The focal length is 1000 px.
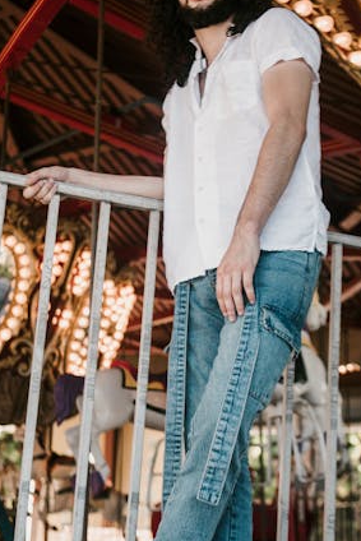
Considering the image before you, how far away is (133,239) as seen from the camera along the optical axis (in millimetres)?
11663

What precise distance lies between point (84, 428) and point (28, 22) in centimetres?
359

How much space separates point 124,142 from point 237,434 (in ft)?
19.5

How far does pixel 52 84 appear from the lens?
9065mm

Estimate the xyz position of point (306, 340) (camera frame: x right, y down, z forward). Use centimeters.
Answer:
(82, 45, 653)

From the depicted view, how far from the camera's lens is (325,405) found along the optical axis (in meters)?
6.63

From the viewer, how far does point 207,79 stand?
2254 mm

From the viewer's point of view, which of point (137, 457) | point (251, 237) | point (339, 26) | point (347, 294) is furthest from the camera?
point (347, 294)

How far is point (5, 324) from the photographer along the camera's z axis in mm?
7857

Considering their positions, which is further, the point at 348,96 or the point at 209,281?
the point at 348,96

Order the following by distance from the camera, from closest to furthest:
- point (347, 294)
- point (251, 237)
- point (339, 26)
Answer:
1. point (251, 237)
2. point (339, 26)
3. point (347, 294)

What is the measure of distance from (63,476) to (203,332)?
262 inches

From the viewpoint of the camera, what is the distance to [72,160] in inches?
398

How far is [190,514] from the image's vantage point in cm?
190

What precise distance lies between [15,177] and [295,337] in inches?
32.3

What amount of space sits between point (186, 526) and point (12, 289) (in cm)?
610

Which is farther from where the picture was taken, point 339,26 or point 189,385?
point 339,26

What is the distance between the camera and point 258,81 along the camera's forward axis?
217 cm

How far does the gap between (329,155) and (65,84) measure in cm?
263

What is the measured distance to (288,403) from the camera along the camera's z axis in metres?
2.57

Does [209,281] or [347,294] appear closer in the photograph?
[209,281]

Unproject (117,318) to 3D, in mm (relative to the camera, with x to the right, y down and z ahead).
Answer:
(-560, 429, 8979)

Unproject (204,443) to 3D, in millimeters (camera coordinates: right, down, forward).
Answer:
(47, 334, 1933)
